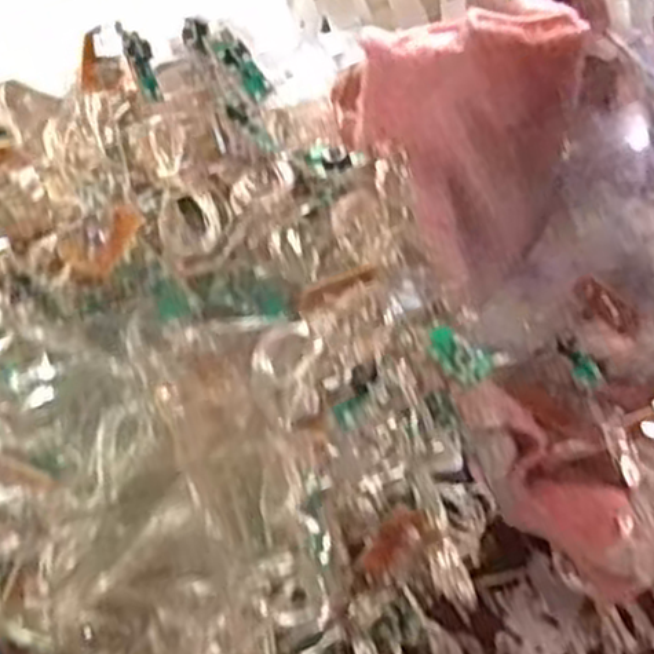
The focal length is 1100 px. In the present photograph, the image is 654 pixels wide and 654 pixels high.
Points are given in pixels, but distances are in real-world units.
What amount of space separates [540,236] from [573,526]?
0.332 feet

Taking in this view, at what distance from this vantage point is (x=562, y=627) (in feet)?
1.119

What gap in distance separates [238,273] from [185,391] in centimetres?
3.3

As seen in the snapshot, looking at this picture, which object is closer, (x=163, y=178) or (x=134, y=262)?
(x=134, y=262)

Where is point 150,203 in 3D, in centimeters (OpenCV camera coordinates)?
(-4.6, -3.2, 28.7)

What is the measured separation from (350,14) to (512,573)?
20.2cm

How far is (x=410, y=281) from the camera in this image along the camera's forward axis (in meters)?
0.325

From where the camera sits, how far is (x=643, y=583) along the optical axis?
1.033ft

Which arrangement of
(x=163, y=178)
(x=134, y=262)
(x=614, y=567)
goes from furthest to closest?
(x=614, y=567), (x=163, y=178), (x=134, y=262)

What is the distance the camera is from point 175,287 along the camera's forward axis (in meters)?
0.262

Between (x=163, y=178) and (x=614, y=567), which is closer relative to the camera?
(x=163, y=178)

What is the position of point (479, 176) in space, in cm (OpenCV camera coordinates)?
(4.8, -4.7, 33.9)

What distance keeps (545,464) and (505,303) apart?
0.187ft

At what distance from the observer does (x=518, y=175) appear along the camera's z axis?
34.4 centimetres

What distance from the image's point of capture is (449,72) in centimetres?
32.3

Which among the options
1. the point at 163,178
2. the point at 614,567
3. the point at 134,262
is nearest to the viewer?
the point at 134,262

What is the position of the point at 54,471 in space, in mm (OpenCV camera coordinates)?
(-68, 36, 288)

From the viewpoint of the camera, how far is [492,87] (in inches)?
13.00

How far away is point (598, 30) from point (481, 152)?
8.1cm

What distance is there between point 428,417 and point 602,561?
0.208 feet

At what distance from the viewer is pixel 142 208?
28.7 centimetres

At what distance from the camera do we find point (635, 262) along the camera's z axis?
0.363 metres
